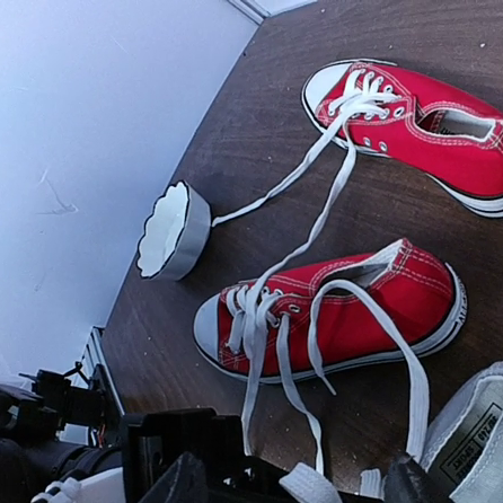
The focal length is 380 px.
If pixel rows were numbered from the bottom of the photo upward, which of the red sneaker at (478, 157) or the grey shoe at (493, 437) would sit on a higher-numbered row?
(A) the grey shoe (B) the red sneaker
B
If a plan requires the grey shoe to be right of the gripper in the camera view, is that requirement met?
(A) yes (B) no
A
Which direction, left or right, would a camera pan that heads toward the red sneaker?
(A) left (B) right
B
